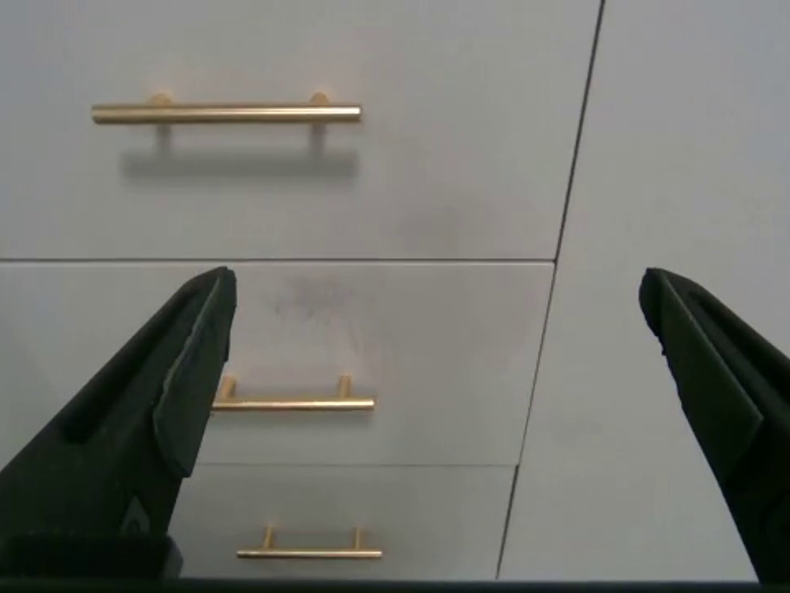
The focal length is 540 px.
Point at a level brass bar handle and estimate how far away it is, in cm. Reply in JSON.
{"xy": [229, 114], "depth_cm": 29.5}
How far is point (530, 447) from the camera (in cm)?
51.4
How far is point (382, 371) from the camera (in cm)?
44.5
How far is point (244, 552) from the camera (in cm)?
60.3
